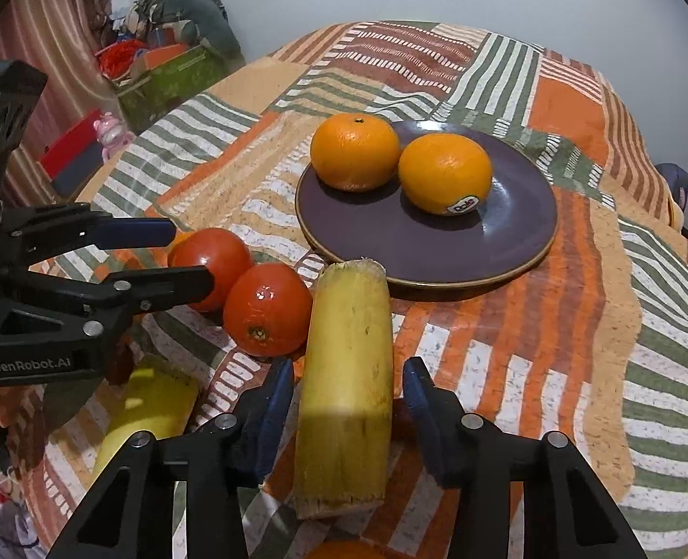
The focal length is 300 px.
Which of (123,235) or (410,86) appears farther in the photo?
(410,86)

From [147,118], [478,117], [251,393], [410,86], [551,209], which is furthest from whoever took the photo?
[147,118]

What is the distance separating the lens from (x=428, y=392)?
3.57 inches

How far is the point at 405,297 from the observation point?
0.16m

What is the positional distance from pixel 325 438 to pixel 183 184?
0.28 metres

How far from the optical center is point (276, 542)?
0.276ft

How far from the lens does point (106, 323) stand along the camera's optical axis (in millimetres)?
75

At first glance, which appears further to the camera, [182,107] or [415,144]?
[182,107]

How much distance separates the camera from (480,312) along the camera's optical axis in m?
0.14

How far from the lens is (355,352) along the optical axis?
10.8cm

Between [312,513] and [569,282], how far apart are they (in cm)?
17.5

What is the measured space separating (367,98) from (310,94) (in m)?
0.07

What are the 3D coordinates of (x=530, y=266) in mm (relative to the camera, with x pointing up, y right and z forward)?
(9, 109, 150)

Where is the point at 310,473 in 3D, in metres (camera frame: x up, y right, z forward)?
(-0.065, -0.011, 0.085)

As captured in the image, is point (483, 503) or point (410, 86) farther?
point (410, 86)

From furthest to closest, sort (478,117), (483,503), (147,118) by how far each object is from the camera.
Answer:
(147,118) > (478,117) > (483,503)

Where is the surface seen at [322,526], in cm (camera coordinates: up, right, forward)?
(-10.0, -0.9, 9.0)

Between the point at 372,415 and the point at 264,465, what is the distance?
42 millimetres

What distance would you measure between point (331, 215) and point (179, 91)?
4.598 feet

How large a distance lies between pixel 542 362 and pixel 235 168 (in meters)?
0.30

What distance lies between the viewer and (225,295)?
0.486 feet

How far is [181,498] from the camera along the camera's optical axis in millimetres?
93

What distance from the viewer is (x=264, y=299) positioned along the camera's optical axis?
13.1 cm
